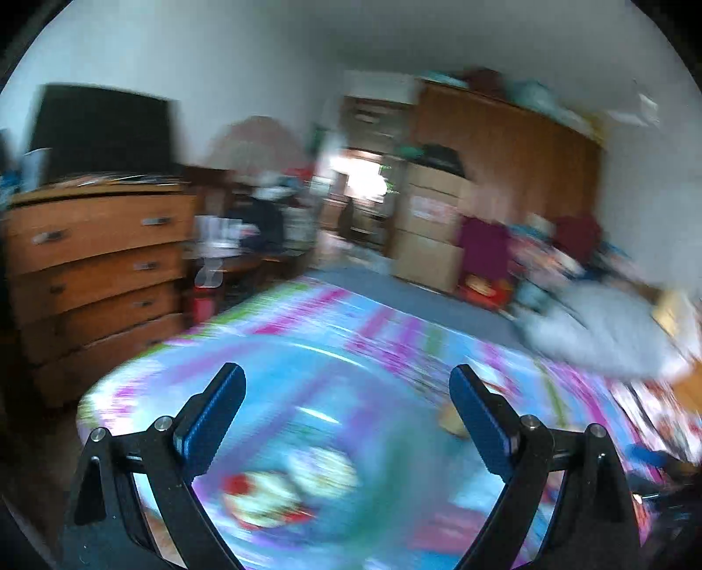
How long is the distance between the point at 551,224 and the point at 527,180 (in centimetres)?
43.3

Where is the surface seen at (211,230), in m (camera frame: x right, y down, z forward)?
(-0.790, -0.354, 1.373)

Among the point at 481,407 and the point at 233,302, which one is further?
the point at 233,302

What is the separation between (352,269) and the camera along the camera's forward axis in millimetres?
1420

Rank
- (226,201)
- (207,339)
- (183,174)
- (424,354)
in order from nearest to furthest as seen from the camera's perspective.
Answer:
1. (207,339)
2. (424,354)
3. (183,174)
4. (226,201)

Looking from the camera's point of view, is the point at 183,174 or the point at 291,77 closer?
the point at 183,174

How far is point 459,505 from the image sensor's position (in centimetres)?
27.5

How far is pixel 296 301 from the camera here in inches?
34.03

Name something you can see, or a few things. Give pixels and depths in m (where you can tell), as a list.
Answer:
- pale packet (327,473): 0.305 m
- clear blue plastic basin (306,355)
- brown wardrobe (518,148): 1.715 m
- red-and-white snack packet (263,500): 0.223 m

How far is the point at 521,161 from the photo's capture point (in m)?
1.74

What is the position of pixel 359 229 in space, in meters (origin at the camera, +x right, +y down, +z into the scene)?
(0.152, -0.973, 4.145)

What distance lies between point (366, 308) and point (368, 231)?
131.89 inches

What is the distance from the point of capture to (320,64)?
6.459 feet

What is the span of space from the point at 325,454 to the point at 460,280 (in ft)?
5.43

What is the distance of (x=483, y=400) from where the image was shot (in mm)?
81

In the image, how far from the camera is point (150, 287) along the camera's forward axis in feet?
2.93

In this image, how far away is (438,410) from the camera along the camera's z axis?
1.681ft

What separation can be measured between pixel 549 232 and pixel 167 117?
2.60 metres
